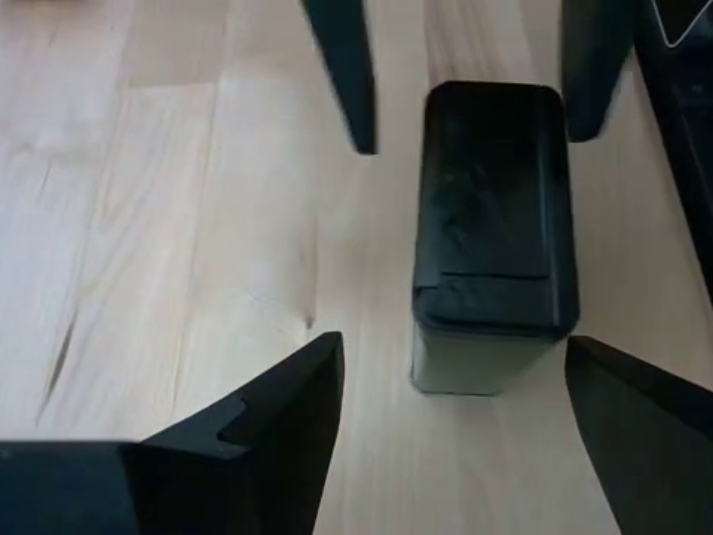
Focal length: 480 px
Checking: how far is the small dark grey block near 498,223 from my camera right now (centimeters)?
9.2
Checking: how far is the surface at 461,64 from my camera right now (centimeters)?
21.8
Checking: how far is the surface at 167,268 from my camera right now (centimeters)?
19.1
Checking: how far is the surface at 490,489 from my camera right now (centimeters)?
14.9
